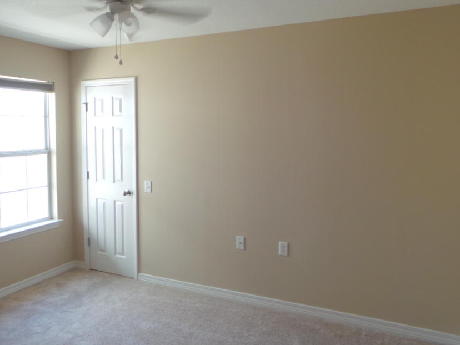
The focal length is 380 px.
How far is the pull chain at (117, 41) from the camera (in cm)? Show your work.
Endpoints: (116, 19), (116, 61)
Real size ≈ 22.7 cm
Size in pixels = 61 − 19 = 42 px
Depth = focal length × real size / size in pixels = 380 × 22.7 / 42 = 205.4 cm
